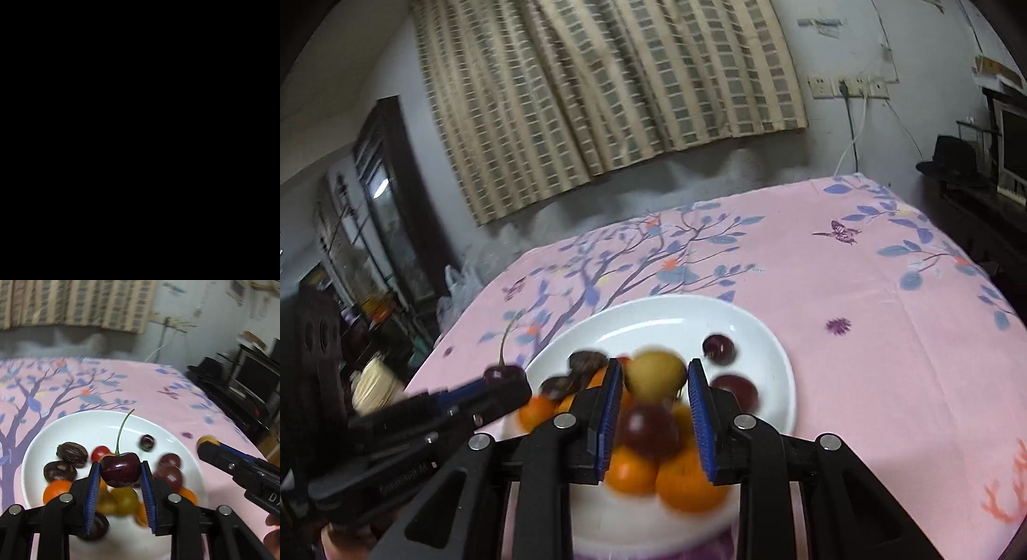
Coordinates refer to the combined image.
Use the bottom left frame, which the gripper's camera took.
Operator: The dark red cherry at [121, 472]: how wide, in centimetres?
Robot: 2.8 cm
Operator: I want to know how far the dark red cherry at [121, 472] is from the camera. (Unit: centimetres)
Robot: 10.9 cm
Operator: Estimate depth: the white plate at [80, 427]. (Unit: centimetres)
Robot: 28.0 cm
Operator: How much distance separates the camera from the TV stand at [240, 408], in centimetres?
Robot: 86.7 cm
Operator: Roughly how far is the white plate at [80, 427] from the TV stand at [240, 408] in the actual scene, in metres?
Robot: 1.019 m
